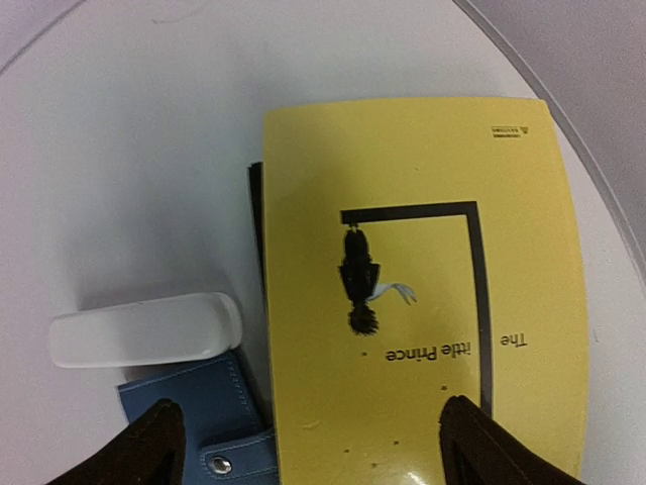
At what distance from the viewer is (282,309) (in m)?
0.143

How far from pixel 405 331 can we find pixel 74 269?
0.649ft

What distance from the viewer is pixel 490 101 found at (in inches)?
5.88

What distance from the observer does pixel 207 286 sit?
17.5 centimetres

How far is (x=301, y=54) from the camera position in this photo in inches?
7.69

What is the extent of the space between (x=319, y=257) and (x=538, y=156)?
0.117m

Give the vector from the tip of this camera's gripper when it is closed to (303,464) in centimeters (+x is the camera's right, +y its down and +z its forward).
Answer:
(-0.8, 4.5, 3.7)

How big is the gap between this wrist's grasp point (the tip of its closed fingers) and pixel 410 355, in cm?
5.5

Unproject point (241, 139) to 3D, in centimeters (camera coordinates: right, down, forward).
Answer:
(-4.2, -5.8, 18.8)

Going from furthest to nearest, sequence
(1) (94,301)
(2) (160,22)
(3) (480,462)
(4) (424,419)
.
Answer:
(2) (160,22) > (1) (94,301) > (4) (424,419) > (3) (480,462)

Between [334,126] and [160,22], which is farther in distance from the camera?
[160,22]

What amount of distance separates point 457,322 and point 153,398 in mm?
150

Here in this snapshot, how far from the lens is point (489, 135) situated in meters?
0.146

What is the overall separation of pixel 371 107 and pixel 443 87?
64mm

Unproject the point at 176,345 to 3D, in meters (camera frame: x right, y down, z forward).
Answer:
(-0.059, 0.043, 0.135)

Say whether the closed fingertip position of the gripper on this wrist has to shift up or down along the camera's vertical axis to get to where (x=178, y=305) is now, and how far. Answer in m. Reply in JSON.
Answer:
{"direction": "up", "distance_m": 0.025}

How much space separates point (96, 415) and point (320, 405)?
0.147 metres

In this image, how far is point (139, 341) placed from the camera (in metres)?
0.136

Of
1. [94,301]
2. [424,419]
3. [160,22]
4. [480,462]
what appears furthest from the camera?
[160,22]

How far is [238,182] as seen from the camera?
0.184m

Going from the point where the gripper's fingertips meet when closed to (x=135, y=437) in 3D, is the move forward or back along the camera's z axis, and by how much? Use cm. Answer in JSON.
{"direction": "back", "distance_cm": 3.2}

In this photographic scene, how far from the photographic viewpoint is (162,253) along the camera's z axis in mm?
181

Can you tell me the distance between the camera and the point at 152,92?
0.661ft

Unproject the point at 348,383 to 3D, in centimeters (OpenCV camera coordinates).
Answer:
(1.4, 5.7, 13.5)

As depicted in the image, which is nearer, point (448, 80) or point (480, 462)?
point (480, 462)

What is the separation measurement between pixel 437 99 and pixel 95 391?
25.2cm

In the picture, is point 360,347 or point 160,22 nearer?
point 360,347
